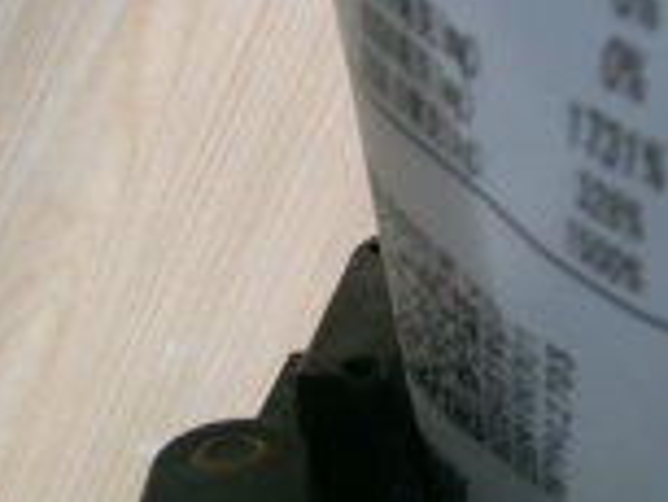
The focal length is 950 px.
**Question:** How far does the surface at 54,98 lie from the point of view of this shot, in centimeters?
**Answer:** Around 23.0 centimeters.

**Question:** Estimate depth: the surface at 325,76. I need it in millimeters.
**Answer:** Around 331 millimeters.

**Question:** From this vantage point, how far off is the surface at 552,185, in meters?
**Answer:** Around 0.053 meters.

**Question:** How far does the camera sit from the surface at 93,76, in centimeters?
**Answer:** Around 23.7 centimeters.

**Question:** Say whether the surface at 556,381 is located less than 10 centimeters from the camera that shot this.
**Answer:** Yes.

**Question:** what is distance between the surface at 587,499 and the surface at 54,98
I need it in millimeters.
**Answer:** Around 189 millimeters.

